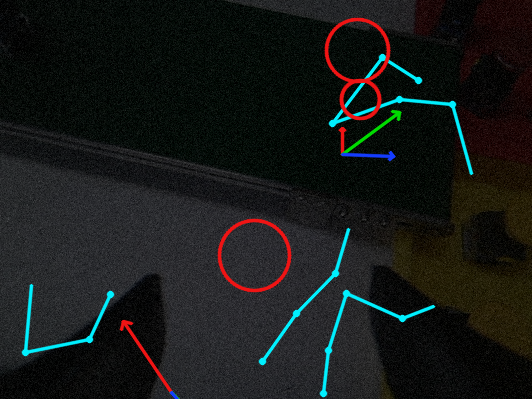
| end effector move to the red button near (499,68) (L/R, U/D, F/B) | right 18.8 cm / up 4.6 cm / forward 25.5 cm |
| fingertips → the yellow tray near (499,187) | 32.1 cm |
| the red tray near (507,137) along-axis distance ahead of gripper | 27.6 cm |
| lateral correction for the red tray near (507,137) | right |
